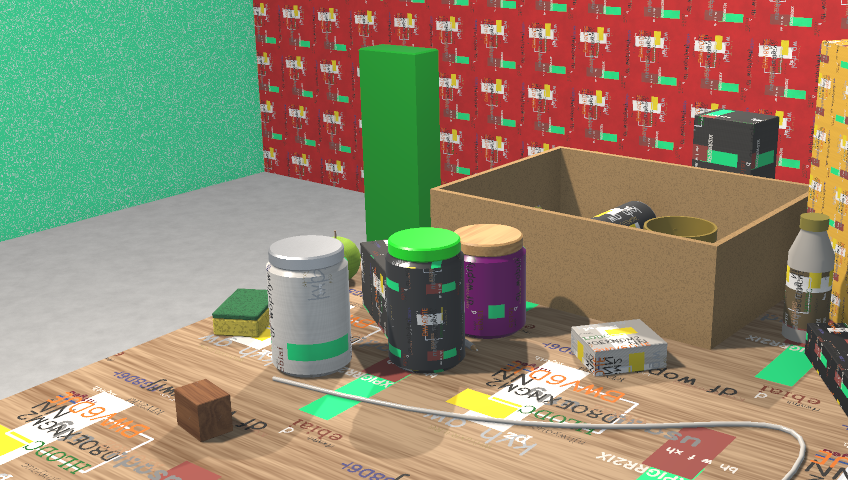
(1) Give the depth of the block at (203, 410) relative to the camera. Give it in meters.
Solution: About 1.02 metres from the camera.
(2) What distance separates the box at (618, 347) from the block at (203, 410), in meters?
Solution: Straight line: 0.43 metres.
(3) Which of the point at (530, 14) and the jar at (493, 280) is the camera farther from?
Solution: The point at (530, 14) sits farther back.
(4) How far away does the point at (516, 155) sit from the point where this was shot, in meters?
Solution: Roughly 4.18 metres.
